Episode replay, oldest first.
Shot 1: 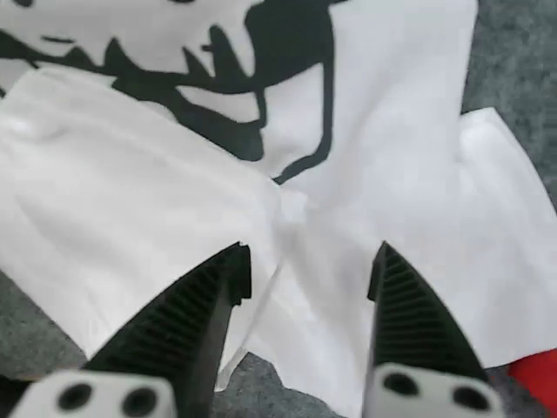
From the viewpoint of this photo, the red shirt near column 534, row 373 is 18.2 cm away.
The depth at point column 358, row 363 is 19.2 cm.
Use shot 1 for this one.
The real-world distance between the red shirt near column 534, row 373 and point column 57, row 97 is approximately 23.2 cm.
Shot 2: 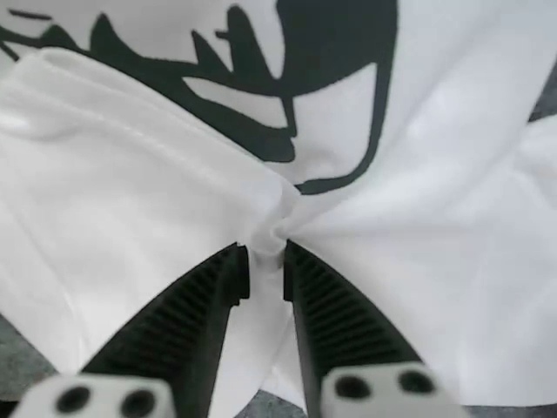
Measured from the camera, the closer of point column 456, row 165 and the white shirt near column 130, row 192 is point column 456, row 165.
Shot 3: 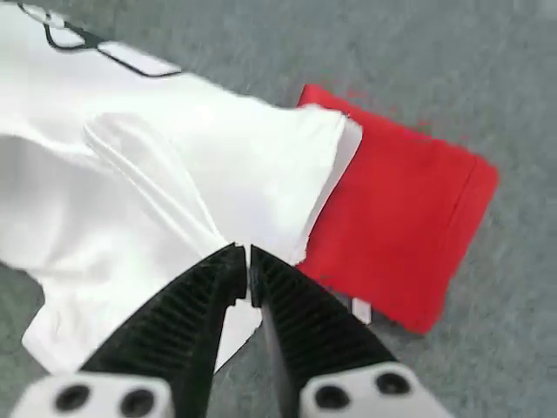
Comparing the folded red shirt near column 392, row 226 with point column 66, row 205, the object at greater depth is the folded red shirt near column 392, row 226.
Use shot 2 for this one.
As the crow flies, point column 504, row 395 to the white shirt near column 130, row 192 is 16.7 cm.
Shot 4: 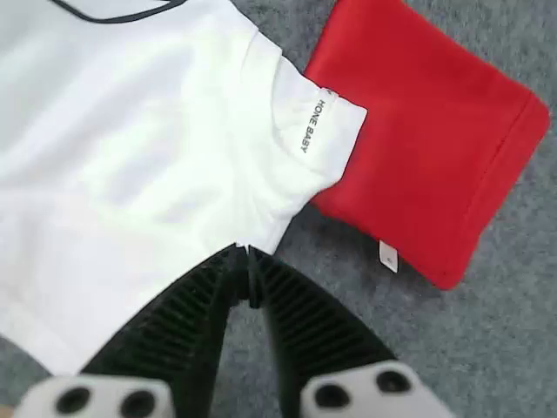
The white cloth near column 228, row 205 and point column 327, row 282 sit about 8.9 cm from each other.
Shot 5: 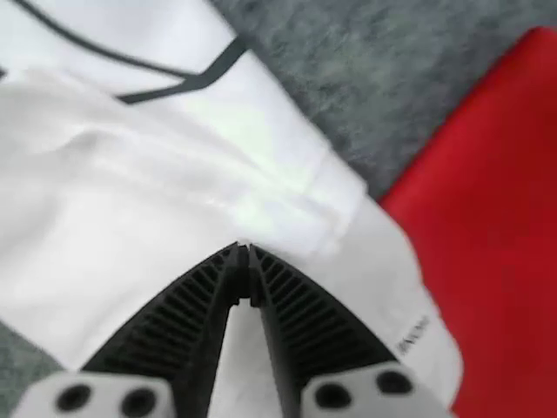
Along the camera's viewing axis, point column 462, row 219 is 13.8 cm out.
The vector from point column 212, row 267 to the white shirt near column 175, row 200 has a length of 2.5 cm.
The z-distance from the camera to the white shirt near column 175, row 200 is 12.4 cm.
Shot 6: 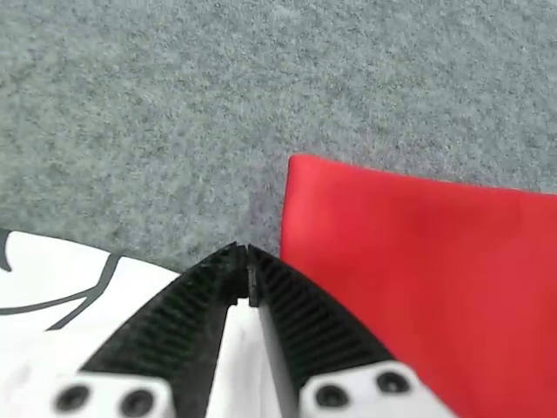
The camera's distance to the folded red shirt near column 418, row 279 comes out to 17.9 cm.
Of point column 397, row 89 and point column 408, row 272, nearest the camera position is point column 408, row 272.
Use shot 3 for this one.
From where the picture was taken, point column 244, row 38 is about 29.3 cm away.
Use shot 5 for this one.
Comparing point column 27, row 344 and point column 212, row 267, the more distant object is point column 27, row 344.
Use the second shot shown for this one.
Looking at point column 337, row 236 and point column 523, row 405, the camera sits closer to point column 337, row 236.
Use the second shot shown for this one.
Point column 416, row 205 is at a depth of 12.8 cm.
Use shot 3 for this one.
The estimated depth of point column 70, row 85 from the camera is 26.3 cm.
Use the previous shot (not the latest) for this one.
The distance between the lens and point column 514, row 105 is 12.7 cm.
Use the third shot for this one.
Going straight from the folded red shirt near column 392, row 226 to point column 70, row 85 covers 24.7 cm.
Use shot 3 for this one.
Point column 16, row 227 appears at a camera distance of 25.0 cm.
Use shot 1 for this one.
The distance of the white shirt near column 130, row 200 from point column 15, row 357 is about 12.2 cm.
